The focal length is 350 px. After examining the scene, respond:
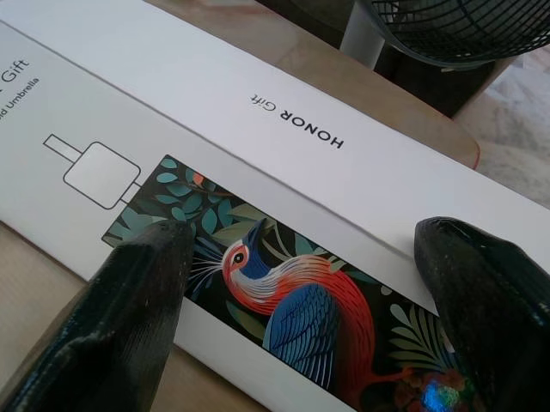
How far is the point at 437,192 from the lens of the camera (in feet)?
0.393

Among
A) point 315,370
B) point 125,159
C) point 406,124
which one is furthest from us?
point 406,124

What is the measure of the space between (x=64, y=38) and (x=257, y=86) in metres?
0.078

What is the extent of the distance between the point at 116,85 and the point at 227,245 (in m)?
0.075

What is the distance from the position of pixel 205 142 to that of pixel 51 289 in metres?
0.065

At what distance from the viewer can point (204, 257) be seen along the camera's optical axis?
10.4 centimetres

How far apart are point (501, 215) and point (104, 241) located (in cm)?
13.0

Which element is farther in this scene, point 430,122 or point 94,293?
point 430,122

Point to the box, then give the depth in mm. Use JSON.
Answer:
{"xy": [284, 145], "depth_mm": 122}

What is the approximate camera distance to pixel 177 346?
0.314ft

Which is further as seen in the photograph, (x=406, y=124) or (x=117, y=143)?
(x=406, y=124)

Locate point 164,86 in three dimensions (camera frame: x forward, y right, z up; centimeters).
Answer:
(12.9, -4.2, 4.5)

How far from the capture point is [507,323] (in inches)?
2.46

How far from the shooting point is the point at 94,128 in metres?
0.120

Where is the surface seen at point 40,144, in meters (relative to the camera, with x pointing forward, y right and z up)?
(0.117, -0.080, 0.021)

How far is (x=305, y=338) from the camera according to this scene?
0.312 feet

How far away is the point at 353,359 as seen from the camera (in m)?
0.093

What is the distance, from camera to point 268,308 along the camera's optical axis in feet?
0.323
